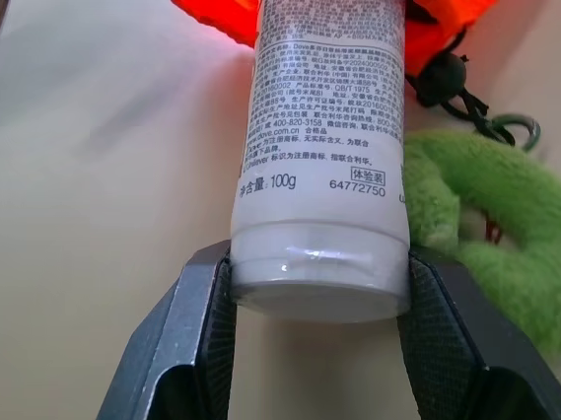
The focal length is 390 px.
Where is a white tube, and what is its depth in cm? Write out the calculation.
Location: (323, 129)
Opposite edges: (243, 161), (403, 161)
Size in the image = 403 - 243 = 160 px
Physical size ≈ 3.9 cm
Distance from the camera = focal length * physical size / size in the image = 390 * 3.9 / 160 = 9.5 cm
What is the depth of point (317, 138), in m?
0.087
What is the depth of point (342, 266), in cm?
7.5
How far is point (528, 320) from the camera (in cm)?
8.8
